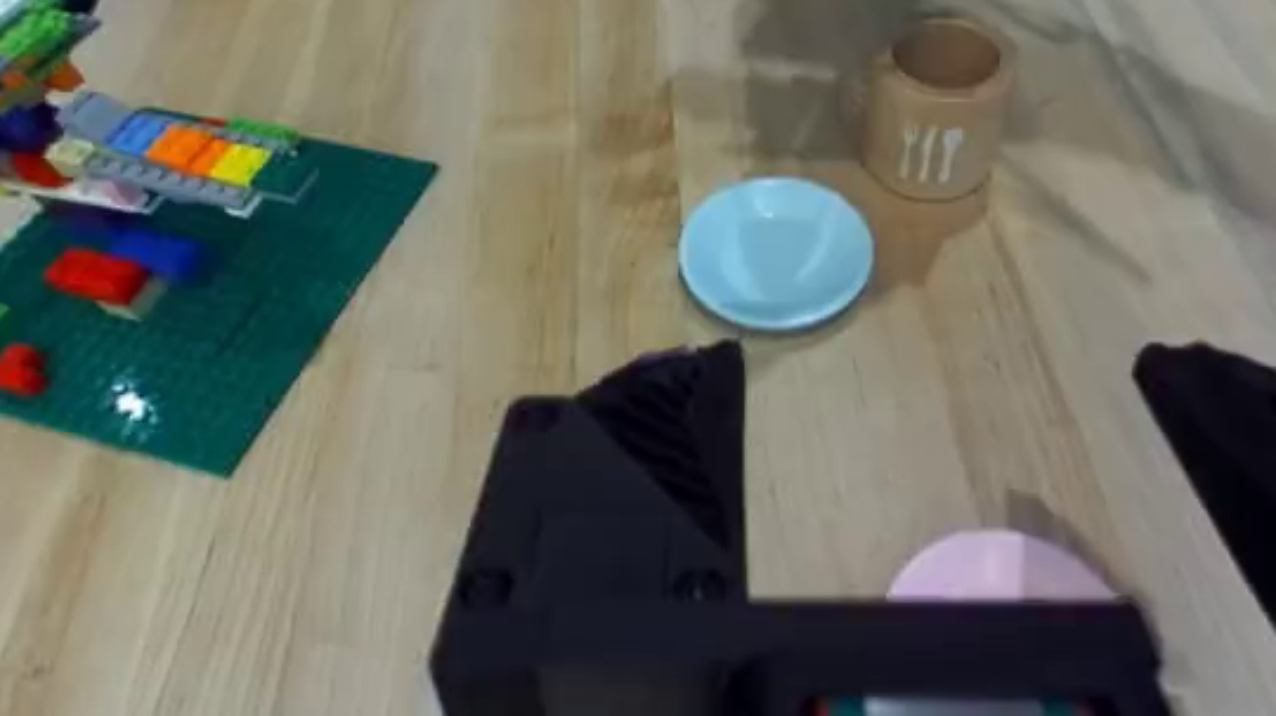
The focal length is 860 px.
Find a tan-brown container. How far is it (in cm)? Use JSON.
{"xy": [936, 107], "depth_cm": 33.9}
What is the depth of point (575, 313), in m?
0.35
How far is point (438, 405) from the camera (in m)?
0.33
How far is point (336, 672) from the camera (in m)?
0.27
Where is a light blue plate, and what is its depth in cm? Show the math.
Pixel: (778, 251)
Opposite edges: (679, 255), (875, 255)
Apparent size = 875 - 679 = 196 px
Real size: about 8.0 cm
Depth = focal length * real size / apparent size = 860 * 8.0 / 196 = 35.1 cm
